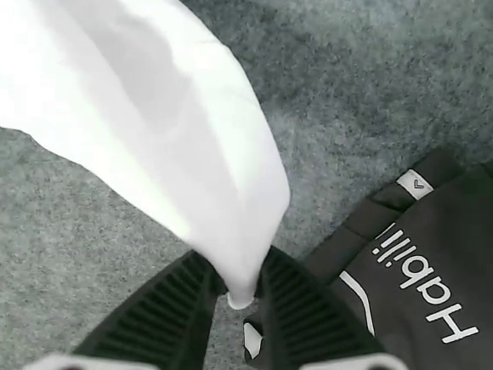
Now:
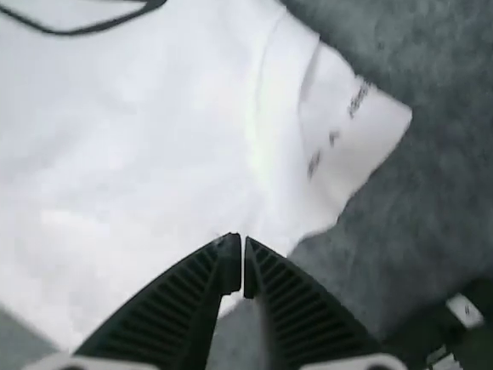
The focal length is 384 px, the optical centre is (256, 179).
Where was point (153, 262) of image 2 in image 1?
[88, 167]
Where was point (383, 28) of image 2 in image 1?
out of view
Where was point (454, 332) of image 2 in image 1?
[401, 207]
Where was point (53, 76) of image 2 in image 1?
out of view
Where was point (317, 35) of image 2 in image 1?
out of view
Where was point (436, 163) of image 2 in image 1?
[366, 26]
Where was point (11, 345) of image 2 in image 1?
out of view
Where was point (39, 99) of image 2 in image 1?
out of view
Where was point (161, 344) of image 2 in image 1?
on the gripper
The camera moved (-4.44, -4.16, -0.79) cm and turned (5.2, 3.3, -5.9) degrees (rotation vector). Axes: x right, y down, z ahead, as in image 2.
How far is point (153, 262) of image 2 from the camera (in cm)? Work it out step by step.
Match in image 1: (88, 167)
Lens distortion: small
With the camera's turn undone = (88, 167) rotated by (-5.2, -3.3, 5.9) degrees = (62, 183)
Disparity in x = 62 - 153 = -91 px
Pixels from centre = 62 - 256 = -194 px
Depth = (focal length * move right - pixels from centre * move ahead) / disparity = (384 * (-4.44) - (-194) * (-0.79)) / (-91) = (-1704.96 - 153.26) / (-91) = -1858.22 / (-91) = 20.4 cm
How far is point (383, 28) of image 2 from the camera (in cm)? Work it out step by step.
Match in image 1: out of view, so can't triangulate
Estimated depth: about 17.8 cm
